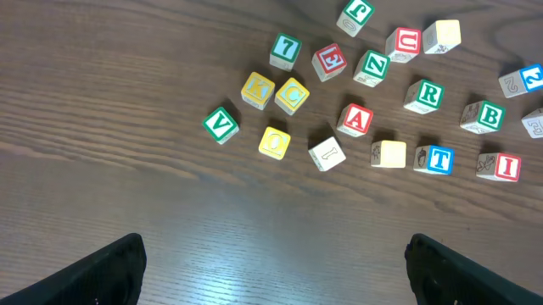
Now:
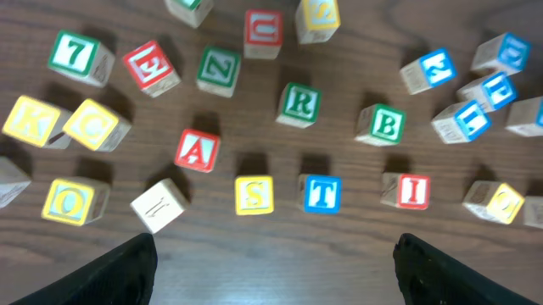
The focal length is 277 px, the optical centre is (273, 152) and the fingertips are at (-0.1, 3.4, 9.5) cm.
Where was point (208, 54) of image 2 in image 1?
[369, 55]
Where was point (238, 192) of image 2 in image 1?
[382, 151]
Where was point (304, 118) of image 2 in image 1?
[431, 104]
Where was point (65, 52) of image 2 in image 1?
[281, 46]
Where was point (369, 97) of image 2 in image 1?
[472, 96]
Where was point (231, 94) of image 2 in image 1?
[374, 85]
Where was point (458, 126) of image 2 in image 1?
out of view
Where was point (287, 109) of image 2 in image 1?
[420, 98]
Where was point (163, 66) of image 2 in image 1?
[340, 60]
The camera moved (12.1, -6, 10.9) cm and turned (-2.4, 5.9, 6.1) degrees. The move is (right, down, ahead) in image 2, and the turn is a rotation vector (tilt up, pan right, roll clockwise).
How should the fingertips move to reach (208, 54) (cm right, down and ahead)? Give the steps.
In image 1: (369, 55)
Lens distortion: small
Without the rotation = (369, 55) rotated by (2.4, -5.9, -6.1) degrees = (328, 37)
Parallax in x = 328 - 208 = 120 px
Pixels from centre = 328 - 273 = 55 px
Depth = (focal length · move right - pixels from centre · move ahead) / parallax = (277 · 12.1 - 55 · 10.9) / 120 = (3351.7 - 599.5) / 120 = 2752.2 / 120 = 22.9 cm
Right of the camera ≈ -5.5 cm
Down from the camera ≈ -8.2 cm
From the fingertips = (right, down, depth) - fingertips = (-5.5, -8.2, 22.9) - (-0.1, 3.4, 9.5) = (-5.4, -11.6, 13.4) cm
Between the fingers? no
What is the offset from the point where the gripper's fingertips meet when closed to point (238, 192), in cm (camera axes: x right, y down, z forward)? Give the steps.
In image 1: (382, 151)
Lens distortion: small
Without the rotation = (382, 151) rotated by (2.4, -5.9, -6.1) degrees = (349, 130)
Parallax in x = 349 - 238 = 111 px
Pixels from centre = 349 - 273 = 76 px
Depth = (focal length · move right - pixels from centre · move ahead) / parallax = (277 · 12.1 - 76 · 10.9) / 111 = (3351.7 - 828.4) / 111 = 2523.3 / 111 = 22.7 cm
Right of the camera = (x - centre x) · depth / focal length = (238 - 273) · 22.7 / 277 = -2.9 cm
Down from the camera = (y - centre y) · depth / focal length = (192 - 152) · 22.7 / 277 = 3.3 cm
From the fingertips = (right, down, depth) - fingertips = (-2.9, 3.3, 22.7) - (-0.1, 3.4, 9.5) = (-2.8, -0.1, 13.2) cm
Between the fingers? no
